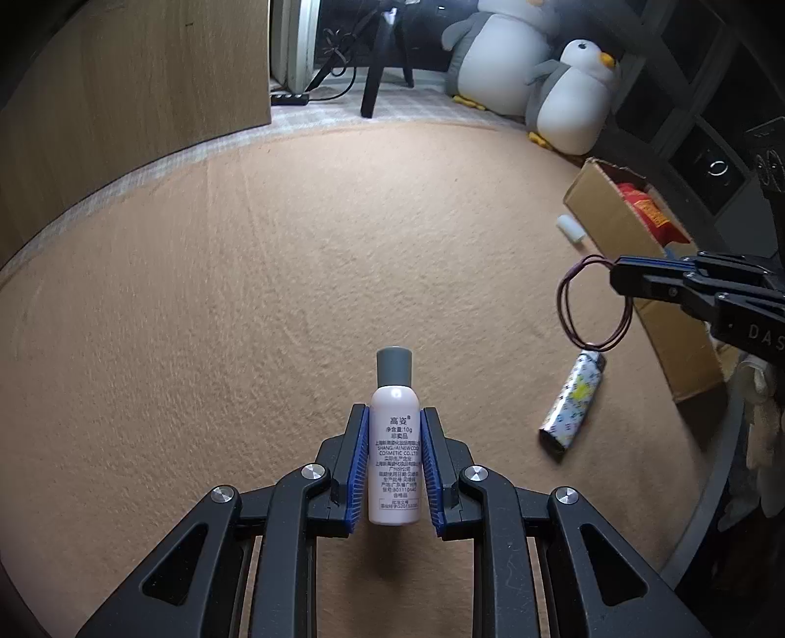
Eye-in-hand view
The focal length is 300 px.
**In the image, which direction should the grey cap at [393, 362] be nudged to increase its distance from the patterned lighter, left or right?
(a) right (b) left**
(b)

**Moving the small white cylinder at [573, 231] and the patterned lighter only sideways so that one eclipses the other as seen from the camera, which does the eclipsing, the patterned lighter or the small white cylinder at [573, 231]?
(a) the small white cylinder (b) the patterned lighter**
(b)

**Would a hand coming straight in from the left edge of the frame pass the small white cylinder at [573, 231]'s horizontal position before reaching the grey cap at [393, 362]'s?
(a) no (b) yes**
(a)

**Is the pixel column number of the patterned lighter higher than that of the image's centre column?
(a) yes (b) no**
(a)

